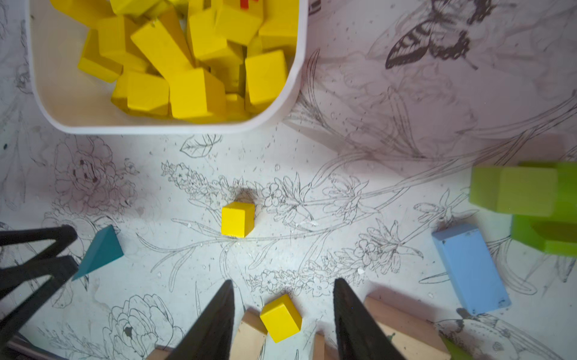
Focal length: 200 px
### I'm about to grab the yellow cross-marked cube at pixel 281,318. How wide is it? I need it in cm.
3.4

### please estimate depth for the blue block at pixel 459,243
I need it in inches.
6.2

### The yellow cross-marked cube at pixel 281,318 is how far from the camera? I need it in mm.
197

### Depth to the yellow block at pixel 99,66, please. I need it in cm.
20.0

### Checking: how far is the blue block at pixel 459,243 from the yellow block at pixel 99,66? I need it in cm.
35.4

